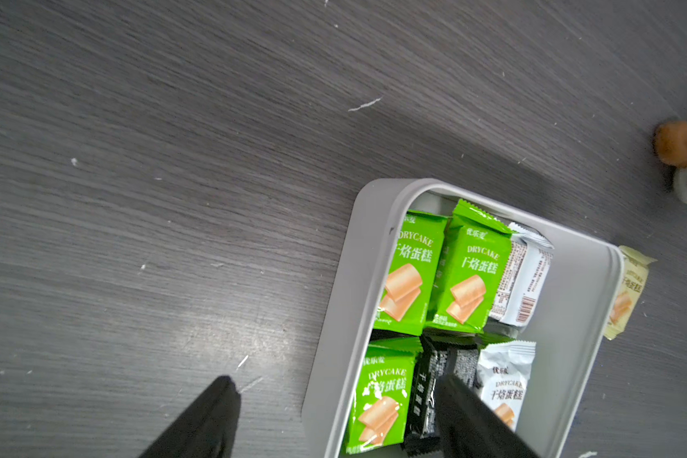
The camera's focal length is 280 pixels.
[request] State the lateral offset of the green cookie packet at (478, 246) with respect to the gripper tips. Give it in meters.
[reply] 0.098 m right.
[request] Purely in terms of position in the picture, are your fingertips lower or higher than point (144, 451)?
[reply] Higher.
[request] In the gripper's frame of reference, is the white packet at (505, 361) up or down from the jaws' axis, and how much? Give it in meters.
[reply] 0.082 m down.
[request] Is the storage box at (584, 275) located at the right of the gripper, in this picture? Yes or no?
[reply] Yes.
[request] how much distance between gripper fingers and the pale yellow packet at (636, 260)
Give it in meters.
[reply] 0.347 m.
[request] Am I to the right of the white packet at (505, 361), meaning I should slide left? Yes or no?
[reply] No.
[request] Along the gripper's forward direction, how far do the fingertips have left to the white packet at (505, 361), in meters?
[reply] 0.083 m.
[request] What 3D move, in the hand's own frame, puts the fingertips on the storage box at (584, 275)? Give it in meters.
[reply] 0.194 m right; 0.028 m down; 0.111 m forward.
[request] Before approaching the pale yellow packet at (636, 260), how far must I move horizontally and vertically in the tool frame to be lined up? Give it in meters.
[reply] 0.301 m right; 0.049 m down.
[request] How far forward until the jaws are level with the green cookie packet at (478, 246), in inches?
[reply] 3.7 in.
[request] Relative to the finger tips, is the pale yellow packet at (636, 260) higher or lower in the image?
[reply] Higher.
